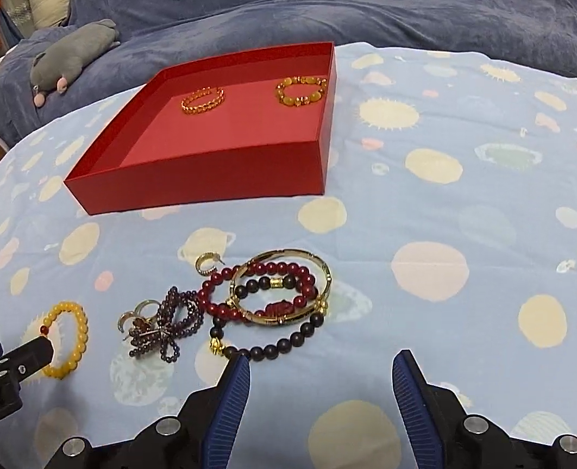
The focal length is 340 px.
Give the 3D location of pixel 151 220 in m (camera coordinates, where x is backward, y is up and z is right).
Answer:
(-0.274, 0.014, -0.118)

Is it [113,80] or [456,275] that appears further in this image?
[113,80]

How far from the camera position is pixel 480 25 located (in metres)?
0.73

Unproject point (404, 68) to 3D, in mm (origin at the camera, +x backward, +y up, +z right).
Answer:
(-394, 227, 147)

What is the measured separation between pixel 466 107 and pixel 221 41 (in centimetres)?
78.6

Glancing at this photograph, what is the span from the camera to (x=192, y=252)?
24.0 centimetres

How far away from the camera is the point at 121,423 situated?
163 mm

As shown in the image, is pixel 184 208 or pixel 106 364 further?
pixel 184 208

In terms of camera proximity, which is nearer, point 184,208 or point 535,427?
point 535,427

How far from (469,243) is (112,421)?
0.850 ft

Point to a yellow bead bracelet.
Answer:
(67, 339)

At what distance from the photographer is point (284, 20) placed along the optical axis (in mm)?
832

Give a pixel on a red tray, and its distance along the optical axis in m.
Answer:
(211, 185), 0.256 m

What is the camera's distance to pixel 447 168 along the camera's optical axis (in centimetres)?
25.2

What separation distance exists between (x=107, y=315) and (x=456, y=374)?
0.23 meters

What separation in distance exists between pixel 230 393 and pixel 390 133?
271mm

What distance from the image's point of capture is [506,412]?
0.422ft

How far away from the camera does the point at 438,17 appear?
2.481 ft

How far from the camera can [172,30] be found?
1.07m
